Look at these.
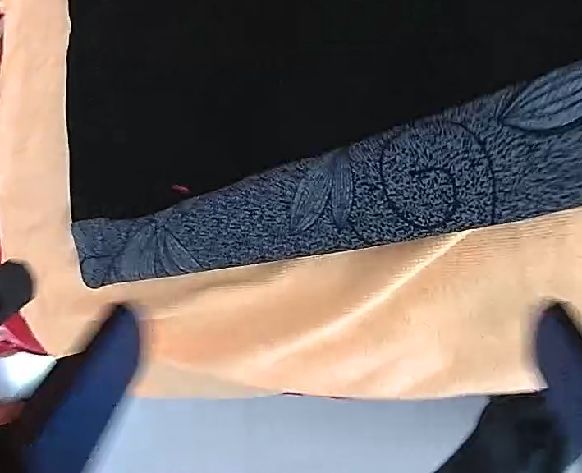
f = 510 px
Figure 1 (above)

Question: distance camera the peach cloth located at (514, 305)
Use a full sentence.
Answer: The distance between the lens and the peach cloth located at (514, 305) is 21.6 cm.

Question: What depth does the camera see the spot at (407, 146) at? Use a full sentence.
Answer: The spot at (407, 146) has a depth from the camera of 20.8 cm.

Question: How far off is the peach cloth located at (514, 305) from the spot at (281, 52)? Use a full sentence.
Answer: The 3D distance between the spot at (281, 52) and the peach cloth located at (514, 305) comes to 17.0 cm.

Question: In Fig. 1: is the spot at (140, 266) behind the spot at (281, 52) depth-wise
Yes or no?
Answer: Yes.

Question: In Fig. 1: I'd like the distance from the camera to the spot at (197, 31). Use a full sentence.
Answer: Measured from the camera, the spot at (197, 31) is 29.0 cm away.

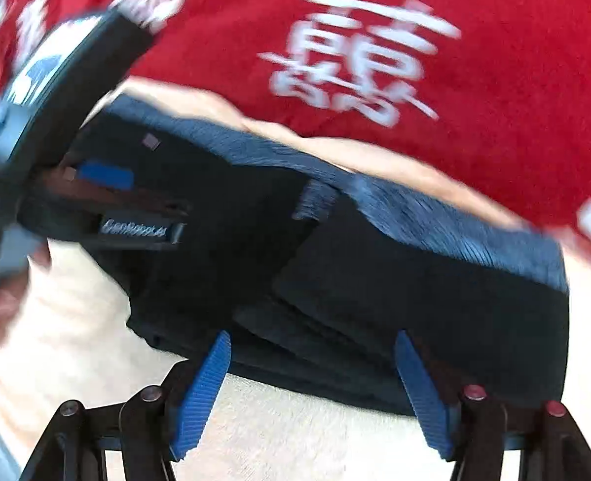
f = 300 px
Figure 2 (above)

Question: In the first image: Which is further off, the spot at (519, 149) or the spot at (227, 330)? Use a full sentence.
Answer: Comparing the spot at (227, 330) and the spot at (519, 149), the more distant object is the spot at (227, 330).

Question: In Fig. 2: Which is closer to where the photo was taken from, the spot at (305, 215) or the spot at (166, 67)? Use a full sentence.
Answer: Of the spot at (305, 215) and the spot at (166, 67), the camera is closer to the spot at (305, 215).

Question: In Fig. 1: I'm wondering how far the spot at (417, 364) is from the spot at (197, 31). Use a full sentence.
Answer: The segment joining the spot at (197, 31) and the spot at (417, 364) has a length of 23.4 cm.

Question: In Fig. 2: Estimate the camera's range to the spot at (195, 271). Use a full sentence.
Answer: The spot at (195, 271) has a depth from the camera of 21.3 cm.

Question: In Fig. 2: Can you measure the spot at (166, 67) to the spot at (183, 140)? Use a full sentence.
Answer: As the crow flies, the spot at (166, 67) to the spot at (183, 140) is 16.2 cm.

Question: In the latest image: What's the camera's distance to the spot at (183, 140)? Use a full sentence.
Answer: Measured from the camera, the spot at (183, 140) is 32.5 cm away.

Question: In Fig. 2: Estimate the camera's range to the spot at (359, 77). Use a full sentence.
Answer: The camera sees the spot at (359, 77) at a depth of 26.2 cm.

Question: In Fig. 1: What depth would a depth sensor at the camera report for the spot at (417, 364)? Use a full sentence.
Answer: From the lens, the spot at (417, 364) is about 26.5 cm away.

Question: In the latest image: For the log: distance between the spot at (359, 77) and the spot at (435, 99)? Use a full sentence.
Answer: The spot at (359, 77) and the spot at (435, 99) sit about 7.6 cm from each other.

